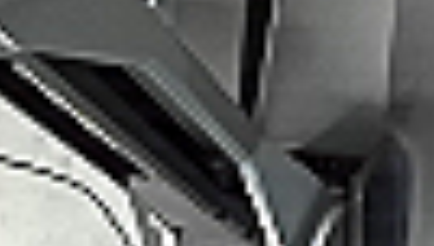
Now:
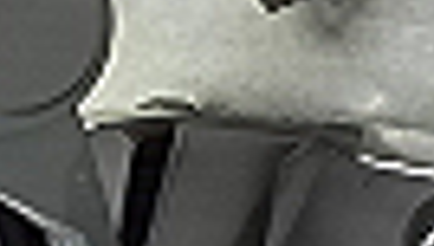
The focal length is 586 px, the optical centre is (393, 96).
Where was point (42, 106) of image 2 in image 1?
moved
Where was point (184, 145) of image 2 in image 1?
out of view
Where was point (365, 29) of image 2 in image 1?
out of view
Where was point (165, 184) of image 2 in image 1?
out of view
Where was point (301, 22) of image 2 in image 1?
out of view
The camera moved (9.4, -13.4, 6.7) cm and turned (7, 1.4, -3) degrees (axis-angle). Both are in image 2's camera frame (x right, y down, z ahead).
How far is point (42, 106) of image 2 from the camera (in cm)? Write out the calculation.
Match in image 1: it moved, so can't triangulate
Depth by eye ~ 31.0 cm
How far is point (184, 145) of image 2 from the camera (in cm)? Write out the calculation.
Match in image 1: out of view, so can't triangulate
Depth by eye ~ 61.4 cm
